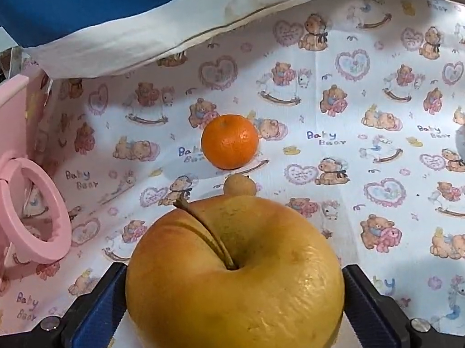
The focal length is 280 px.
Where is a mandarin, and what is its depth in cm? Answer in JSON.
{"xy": [230, 139], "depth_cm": 22.4}
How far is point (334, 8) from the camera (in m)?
0.200
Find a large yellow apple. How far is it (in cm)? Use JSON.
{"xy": [243, 335], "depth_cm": 7.1}
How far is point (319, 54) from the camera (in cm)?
23.0
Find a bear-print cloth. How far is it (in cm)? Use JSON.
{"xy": [363, 95], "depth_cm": 25.0}
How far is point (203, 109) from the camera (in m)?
0.257
